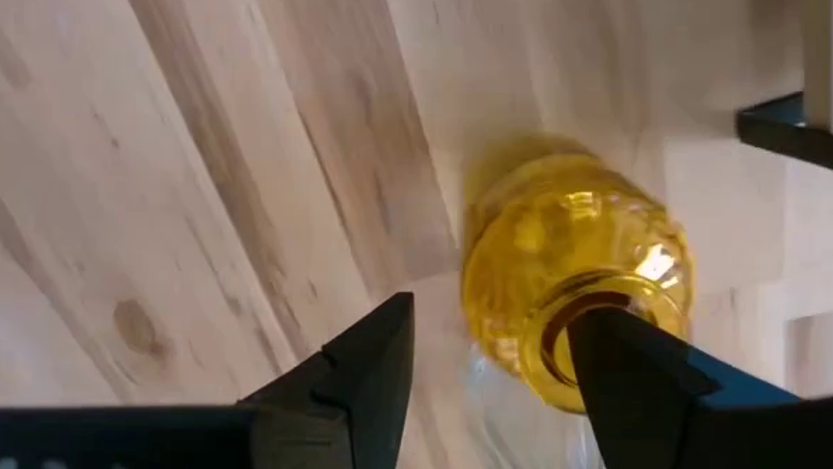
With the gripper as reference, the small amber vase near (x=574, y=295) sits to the right.
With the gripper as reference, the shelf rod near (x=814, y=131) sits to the right.
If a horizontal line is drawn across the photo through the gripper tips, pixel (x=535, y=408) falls below it.
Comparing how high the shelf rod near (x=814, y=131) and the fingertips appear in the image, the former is higher.
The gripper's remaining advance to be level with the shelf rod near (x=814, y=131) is 4.1 cm.
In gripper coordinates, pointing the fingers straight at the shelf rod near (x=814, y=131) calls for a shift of 9.8 cm right and 3.6 cm up.
